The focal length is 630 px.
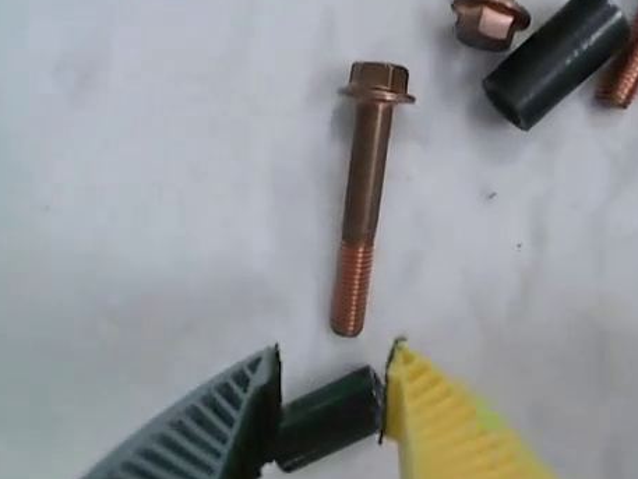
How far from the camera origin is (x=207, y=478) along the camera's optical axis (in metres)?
0.09

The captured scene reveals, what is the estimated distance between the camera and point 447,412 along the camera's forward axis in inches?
3.63

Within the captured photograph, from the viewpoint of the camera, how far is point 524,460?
0.08 metres

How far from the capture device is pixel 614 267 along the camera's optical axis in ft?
0.56

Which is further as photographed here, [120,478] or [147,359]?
[147,359]

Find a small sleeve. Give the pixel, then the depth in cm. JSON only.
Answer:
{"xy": [328, 418], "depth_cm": 17.0}

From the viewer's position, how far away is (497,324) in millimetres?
177

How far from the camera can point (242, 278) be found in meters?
0.18

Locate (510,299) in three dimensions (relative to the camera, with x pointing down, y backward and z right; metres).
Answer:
(0.017, -0.176, 0.053)

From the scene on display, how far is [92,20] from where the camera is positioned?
177mm

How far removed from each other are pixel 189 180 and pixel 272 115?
0.03 metres

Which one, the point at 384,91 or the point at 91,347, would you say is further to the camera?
the point at 91,347

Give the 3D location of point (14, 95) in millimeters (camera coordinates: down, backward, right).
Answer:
(-41, -182, -88)

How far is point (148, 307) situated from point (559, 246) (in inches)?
4.65

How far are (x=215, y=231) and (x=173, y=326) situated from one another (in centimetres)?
3.1

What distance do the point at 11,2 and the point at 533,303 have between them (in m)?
0.17

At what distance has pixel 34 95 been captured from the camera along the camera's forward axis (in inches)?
7.13

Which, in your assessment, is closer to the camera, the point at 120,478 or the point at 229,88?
the point at 120,478
